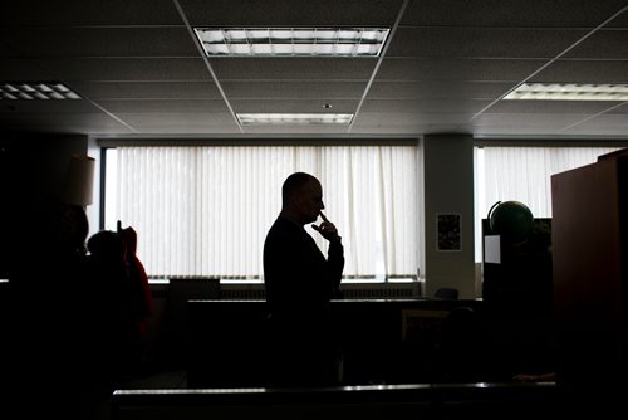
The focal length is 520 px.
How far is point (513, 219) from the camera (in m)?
3.246
